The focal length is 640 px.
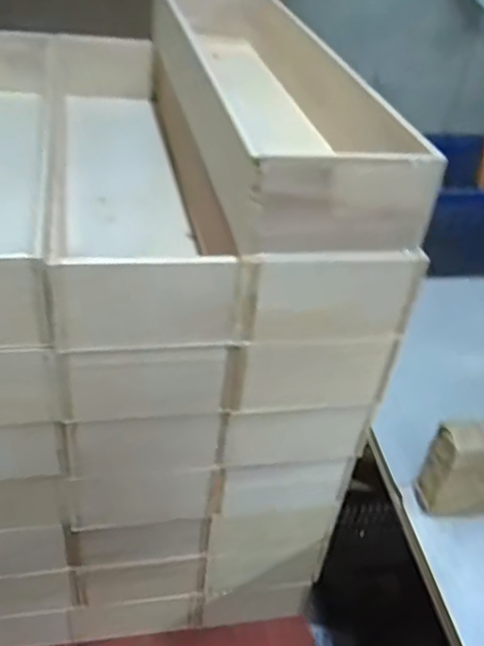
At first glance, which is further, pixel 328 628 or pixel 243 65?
pixel 328 628

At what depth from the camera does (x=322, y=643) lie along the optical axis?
1.193 meters

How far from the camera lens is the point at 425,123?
2545mm

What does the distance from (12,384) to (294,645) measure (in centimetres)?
50.3

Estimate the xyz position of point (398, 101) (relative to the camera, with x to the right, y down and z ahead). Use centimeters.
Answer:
(59.2, -83.3, 247.7)

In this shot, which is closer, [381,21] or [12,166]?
[12,166]

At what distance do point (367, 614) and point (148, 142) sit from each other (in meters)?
0.958

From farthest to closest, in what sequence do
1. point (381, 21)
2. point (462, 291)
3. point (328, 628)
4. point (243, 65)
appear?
point (381, 21), point (328, 628), point (462, 291), point (243, 65)

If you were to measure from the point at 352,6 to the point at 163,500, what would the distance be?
2.103 metres

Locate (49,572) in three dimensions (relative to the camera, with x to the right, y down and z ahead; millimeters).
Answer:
(-206, 267, 672)

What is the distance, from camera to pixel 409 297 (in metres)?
0.514

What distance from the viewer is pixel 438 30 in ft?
7.509

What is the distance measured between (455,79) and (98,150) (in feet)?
6.559

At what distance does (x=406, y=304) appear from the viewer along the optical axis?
51.8cm

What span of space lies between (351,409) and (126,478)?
218 millimetres

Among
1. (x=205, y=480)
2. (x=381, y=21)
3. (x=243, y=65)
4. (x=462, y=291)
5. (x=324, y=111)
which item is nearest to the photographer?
(x=205, y=480)

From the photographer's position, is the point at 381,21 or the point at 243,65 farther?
the point at 381,21

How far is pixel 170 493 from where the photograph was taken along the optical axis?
1.993 feet

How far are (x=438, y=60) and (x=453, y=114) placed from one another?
0.214 metres

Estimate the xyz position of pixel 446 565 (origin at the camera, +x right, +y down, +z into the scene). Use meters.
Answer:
(0.207, 0.245, 0.631)

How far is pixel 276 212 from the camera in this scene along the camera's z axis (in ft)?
1.473

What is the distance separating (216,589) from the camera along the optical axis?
2.414 feet

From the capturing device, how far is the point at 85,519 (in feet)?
2.006
